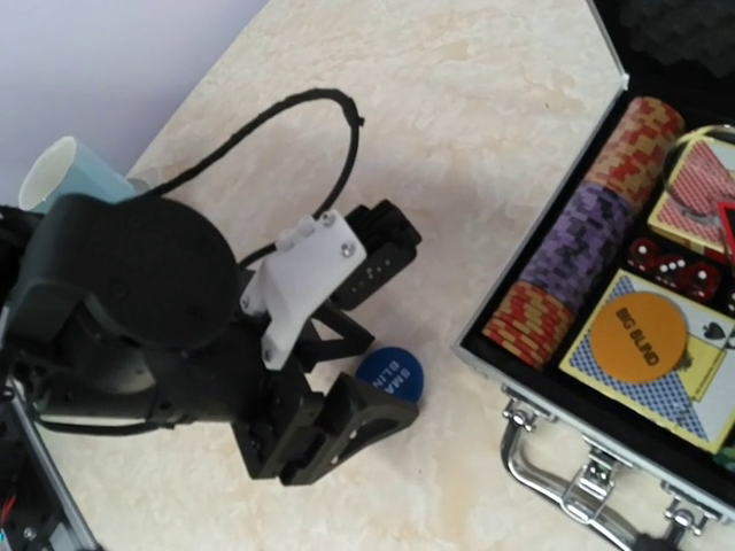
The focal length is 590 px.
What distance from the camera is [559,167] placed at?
0.381 metres

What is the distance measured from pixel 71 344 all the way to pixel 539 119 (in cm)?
34.2

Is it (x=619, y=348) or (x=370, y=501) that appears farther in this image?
(x=370, y=501)

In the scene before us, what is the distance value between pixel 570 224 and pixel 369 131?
231 millimetres

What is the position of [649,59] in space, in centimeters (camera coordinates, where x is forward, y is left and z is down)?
(32.2, -17.4, -13.1)

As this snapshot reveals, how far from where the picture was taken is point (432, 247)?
15.84 inches

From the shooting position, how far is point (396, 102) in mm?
490

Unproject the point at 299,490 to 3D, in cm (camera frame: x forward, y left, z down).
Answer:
(36.4, 4.0, 13.9)

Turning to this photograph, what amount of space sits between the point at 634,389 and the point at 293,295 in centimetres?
17.1

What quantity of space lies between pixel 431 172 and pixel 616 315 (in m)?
0.193

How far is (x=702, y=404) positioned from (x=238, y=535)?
0.294 m

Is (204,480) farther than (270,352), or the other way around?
(204,480)

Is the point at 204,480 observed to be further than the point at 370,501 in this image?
Yes

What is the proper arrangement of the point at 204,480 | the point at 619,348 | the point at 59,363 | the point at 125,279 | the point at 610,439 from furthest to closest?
the point at 204,480
the point at 619,348
the point at 610,439
the point at 59,363
the point at 125,279

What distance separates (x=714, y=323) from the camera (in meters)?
0.263

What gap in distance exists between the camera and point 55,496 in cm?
47.1

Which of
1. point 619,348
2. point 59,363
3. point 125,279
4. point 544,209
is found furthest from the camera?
point 544,209

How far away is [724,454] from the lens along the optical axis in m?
0.222

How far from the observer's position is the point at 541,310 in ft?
0.970

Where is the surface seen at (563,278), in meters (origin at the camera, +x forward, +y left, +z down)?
(0.298, -0.106, 0.001)

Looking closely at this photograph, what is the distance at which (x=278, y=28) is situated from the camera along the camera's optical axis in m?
0.660

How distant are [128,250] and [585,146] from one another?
273 millimetres

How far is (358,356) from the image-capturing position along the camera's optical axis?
0.390 m
